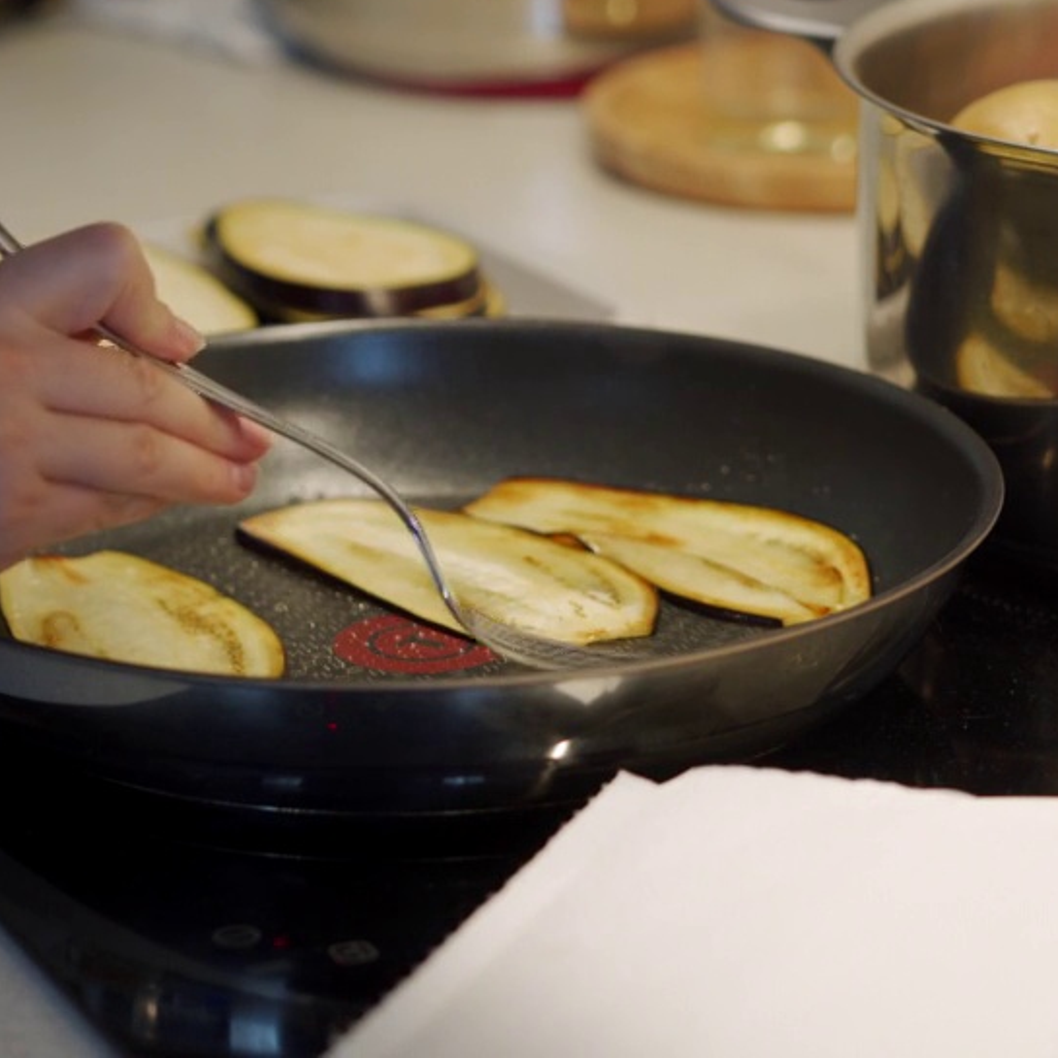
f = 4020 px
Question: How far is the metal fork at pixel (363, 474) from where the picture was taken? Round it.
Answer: 41 inches

